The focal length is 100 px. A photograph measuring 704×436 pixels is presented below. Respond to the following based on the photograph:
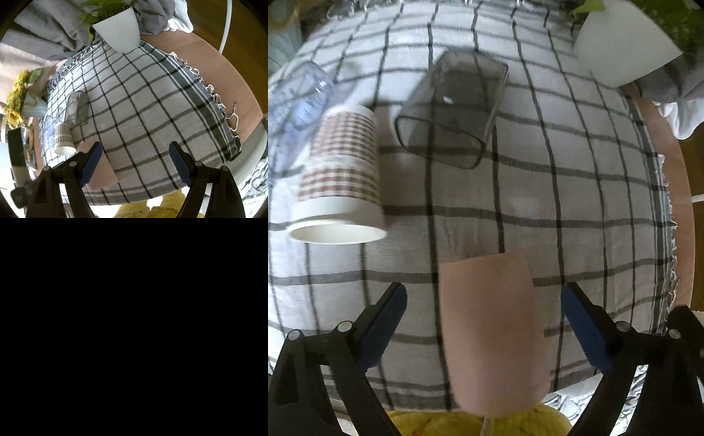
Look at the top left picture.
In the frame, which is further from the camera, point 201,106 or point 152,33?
point 152,33

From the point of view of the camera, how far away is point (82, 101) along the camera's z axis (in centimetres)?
26.4

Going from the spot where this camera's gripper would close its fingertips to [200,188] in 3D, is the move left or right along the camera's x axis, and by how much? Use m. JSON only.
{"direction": "right", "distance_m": 0.042}

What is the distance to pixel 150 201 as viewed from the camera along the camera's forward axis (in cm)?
16.8

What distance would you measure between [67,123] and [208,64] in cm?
48.7

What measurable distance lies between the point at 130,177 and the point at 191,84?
0.840 feet

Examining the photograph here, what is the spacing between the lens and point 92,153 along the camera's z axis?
85 mm

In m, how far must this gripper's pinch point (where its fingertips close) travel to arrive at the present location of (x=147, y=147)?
0.09

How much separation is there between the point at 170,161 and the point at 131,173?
0.287ft

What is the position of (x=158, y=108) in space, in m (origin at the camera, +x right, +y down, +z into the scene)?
(0.052, -0.016, 0.224)

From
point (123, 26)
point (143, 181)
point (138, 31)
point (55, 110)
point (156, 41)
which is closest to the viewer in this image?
point (143, 181)

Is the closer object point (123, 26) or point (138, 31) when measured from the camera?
point (123, 26)

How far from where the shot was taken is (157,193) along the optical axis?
6.67 inches

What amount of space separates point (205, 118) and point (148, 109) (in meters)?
0.13

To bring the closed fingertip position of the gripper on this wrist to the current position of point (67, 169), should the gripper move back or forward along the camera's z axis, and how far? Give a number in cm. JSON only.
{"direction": "back", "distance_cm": 6.9}

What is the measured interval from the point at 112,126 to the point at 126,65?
189mm

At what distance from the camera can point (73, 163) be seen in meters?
0.07

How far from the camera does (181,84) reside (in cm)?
22.0

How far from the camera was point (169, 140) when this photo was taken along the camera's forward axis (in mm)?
197

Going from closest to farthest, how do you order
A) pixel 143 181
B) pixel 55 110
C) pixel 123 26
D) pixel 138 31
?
pixel 143 181 < pixel 123 26 < pixel 138 31 < pixel 55 110

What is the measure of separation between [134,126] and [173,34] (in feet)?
1.22

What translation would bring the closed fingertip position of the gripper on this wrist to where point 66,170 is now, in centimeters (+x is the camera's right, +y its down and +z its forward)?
(-5.5, 0.7, -7.0)

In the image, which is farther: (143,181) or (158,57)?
(158,57)

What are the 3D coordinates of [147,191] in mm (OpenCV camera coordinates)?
(29, 166, 177)

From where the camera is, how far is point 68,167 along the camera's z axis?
0.208 feet

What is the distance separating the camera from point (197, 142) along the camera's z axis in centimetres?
17.6

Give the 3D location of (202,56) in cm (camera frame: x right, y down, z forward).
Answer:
(20.5, -17.8, 22.4)
